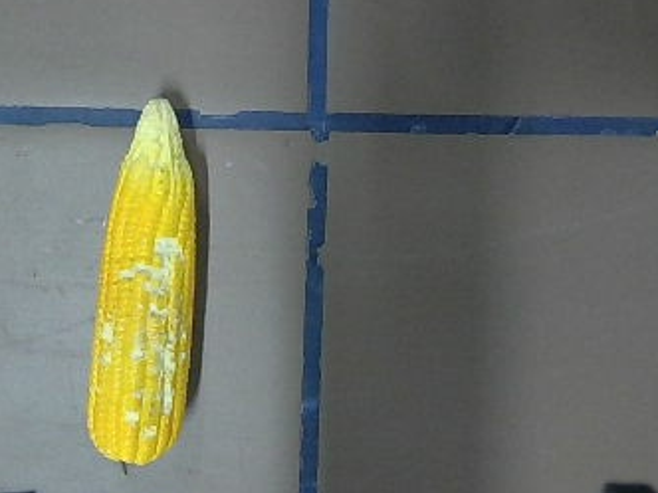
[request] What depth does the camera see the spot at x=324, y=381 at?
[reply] 51.1 centimetres
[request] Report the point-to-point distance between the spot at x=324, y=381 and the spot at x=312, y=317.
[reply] 3.6 centimetres
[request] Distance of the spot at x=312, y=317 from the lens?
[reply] 50.3 centimetres
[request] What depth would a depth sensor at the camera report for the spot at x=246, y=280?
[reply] 49.6 centimetres
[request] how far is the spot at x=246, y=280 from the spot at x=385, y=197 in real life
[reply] 8.7 centimetres
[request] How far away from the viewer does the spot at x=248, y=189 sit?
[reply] 48.6 centimetres
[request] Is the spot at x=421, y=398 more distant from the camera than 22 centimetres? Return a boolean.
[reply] True
